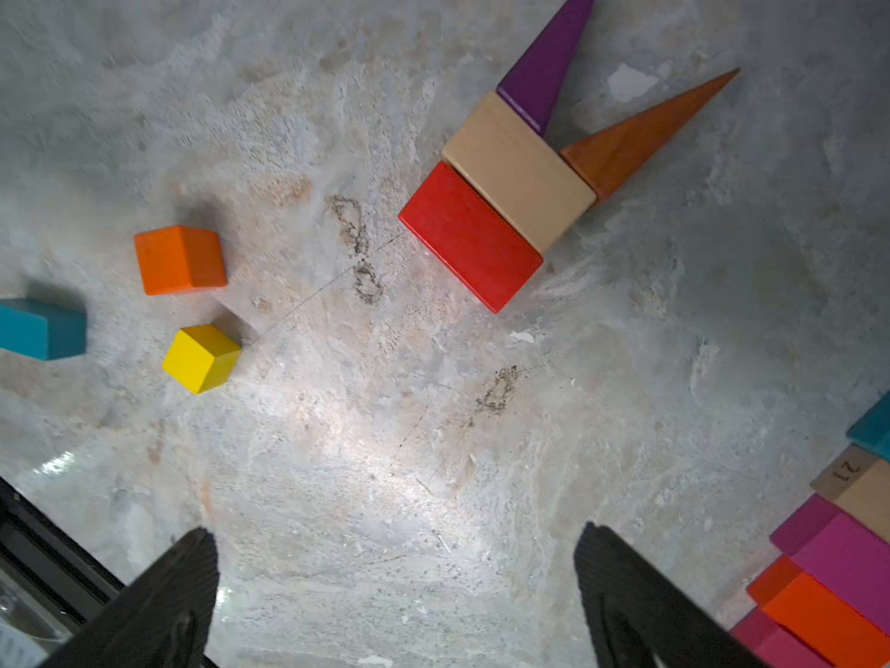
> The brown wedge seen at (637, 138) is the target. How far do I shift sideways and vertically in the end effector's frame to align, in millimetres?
Right: 94 mm / up: 87 mm
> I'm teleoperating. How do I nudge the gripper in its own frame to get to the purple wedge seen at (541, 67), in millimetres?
Right: 59 mm / up: 111 mm / forward: 128 mm
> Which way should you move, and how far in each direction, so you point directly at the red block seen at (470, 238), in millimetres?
Right: 32 mm / up: 53 mm
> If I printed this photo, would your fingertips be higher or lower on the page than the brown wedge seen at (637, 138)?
Lower
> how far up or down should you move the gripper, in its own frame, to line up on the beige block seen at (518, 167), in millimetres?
Up: 78 mm
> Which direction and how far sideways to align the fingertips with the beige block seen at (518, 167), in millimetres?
Right: 50 mm
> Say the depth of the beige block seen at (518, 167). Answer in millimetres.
161 mm
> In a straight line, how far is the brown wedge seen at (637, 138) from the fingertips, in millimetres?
169 mm
